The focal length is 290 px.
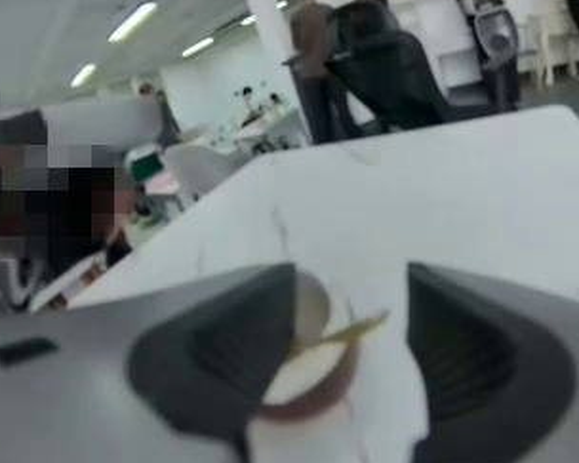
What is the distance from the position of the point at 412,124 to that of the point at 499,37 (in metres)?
1.528

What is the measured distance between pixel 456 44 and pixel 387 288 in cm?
318.7

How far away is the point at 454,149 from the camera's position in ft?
1.227

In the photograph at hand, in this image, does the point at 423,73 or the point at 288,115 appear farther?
the point at 288,115

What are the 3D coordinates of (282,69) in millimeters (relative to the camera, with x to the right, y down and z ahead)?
(-121, -1693, 2721)

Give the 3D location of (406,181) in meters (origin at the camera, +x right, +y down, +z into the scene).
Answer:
(0.160, -0.062, 0.368)

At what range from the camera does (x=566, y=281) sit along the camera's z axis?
0.541ft

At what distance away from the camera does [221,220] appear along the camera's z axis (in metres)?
0.509

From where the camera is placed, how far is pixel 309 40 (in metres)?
1.796

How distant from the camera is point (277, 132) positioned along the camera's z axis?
2747mm

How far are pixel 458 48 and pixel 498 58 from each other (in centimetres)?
212.3

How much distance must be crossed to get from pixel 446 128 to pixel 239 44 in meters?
6.821

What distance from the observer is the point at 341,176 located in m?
0.466

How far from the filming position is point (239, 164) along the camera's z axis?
139.6 centimetres

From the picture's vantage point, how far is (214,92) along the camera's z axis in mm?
6701

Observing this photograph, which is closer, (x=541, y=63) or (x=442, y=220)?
(x=442, y=220)

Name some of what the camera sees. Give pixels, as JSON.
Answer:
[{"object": "cup", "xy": [299, 382]}, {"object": "spoon", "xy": [353, 328]}]

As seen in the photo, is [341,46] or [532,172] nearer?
[532,172]
